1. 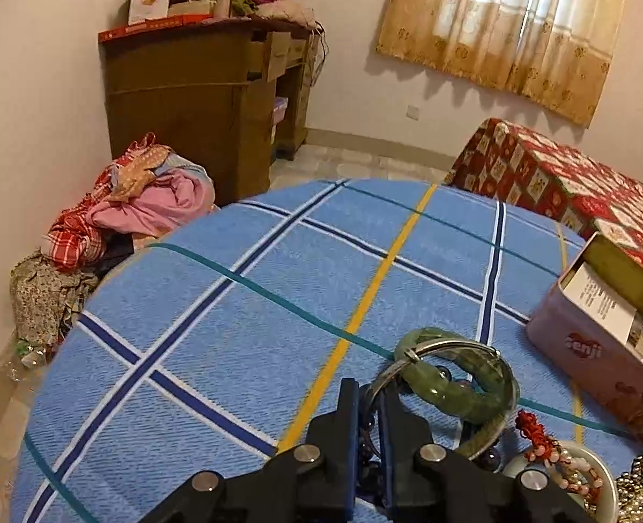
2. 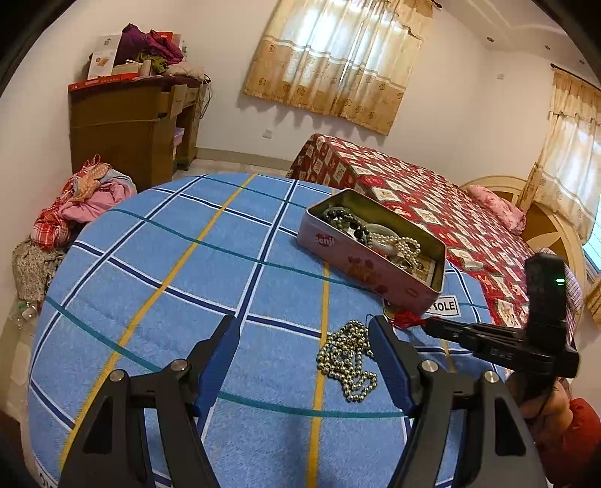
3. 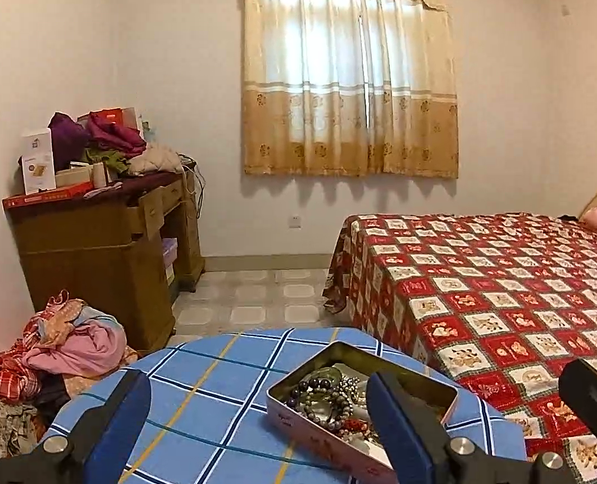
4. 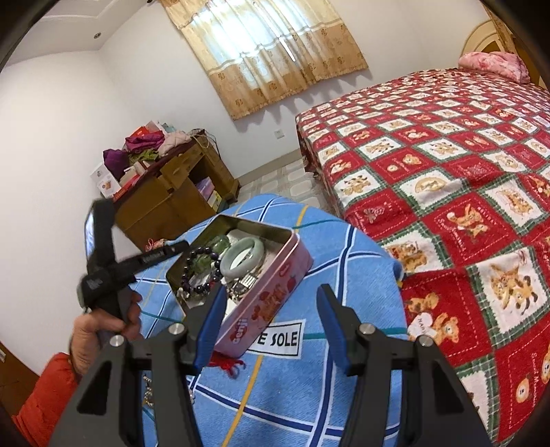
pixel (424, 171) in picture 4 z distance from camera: 0.8 feet
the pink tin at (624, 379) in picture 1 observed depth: 0.4 feet
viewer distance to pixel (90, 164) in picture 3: 4.1 feet
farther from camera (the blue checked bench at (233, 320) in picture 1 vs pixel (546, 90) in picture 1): pixel (546, 90) in picture 1
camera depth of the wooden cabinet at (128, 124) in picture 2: 2.3 feet
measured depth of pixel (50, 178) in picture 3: 3.7 feet
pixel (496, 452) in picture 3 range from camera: 0.9 feet
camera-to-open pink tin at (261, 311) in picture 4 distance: 0.7 feet
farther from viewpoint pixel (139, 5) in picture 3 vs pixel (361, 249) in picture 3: pixel (139, 5) in picture 3
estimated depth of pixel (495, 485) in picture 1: 0.2 feet
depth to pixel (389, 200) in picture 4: 0.8 feet
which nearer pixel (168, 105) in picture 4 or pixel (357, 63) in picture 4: pixel (357, 63) in picture 4
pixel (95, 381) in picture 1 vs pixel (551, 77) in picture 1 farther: pixel (551, 77) in picture 1
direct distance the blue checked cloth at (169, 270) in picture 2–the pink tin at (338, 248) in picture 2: 0.6 feet
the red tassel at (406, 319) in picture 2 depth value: 0.8 feet
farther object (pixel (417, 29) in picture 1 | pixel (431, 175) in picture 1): pixel (431, 175) in picture 1
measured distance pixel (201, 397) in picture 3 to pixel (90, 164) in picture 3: 4.1 feet
